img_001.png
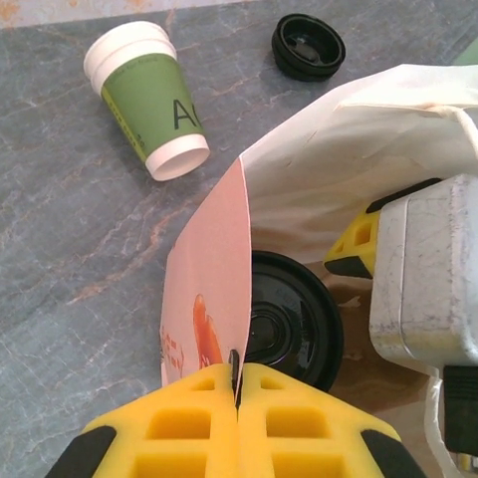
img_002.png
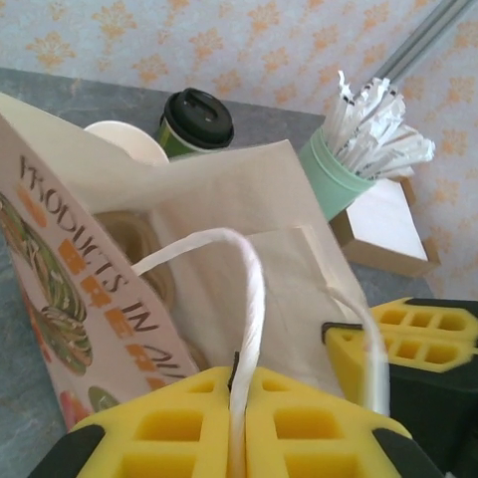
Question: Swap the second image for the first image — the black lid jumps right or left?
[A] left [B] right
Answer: B

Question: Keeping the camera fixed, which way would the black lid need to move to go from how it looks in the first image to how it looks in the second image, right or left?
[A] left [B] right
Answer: A

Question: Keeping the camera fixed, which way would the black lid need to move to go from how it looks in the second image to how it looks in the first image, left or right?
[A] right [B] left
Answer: A

